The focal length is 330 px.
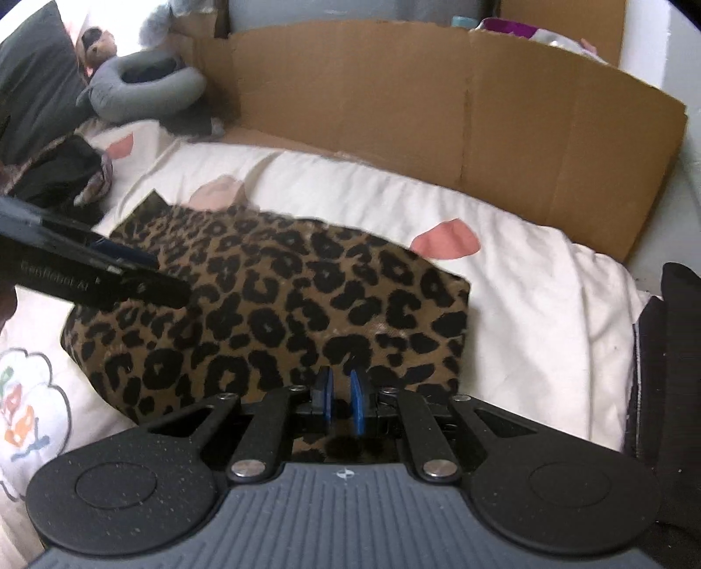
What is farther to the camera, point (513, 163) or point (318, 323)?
point (513, 163)

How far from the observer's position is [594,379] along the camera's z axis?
18.0 cm

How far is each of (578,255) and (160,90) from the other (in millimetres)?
740

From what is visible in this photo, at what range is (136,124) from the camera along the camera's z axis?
458mm

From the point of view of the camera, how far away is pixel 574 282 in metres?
0.229

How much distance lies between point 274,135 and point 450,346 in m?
0.541

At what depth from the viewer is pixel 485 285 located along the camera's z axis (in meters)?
0.253

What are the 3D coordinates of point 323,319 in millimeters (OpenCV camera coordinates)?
(-15, 13, 196)

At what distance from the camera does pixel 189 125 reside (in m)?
0.535

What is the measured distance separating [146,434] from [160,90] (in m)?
0.690

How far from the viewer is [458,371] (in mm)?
183

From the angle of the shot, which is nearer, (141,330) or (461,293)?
(141,330)

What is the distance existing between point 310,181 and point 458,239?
7.52 inches

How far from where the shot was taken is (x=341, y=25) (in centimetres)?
33.0

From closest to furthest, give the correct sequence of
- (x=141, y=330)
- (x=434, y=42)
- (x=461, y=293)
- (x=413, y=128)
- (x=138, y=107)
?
(x=141, y=330), (x=461, y=293), (x=434, y=42), (x=413, y=128), (x=138, y=107)

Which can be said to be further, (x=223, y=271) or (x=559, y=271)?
(x=559, y=271)

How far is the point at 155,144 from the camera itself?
17.83 inches

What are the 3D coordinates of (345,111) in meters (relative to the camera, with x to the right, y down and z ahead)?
(-0.004, -0.275, 0.424)

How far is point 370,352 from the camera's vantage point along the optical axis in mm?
187

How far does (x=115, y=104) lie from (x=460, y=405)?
2.444 feet

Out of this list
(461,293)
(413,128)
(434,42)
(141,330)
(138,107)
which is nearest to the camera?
(141,330)

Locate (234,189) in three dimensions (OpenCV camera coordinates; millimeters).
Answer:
(-134, -128, 351)

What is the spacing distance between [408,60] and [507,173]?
0.584 ft
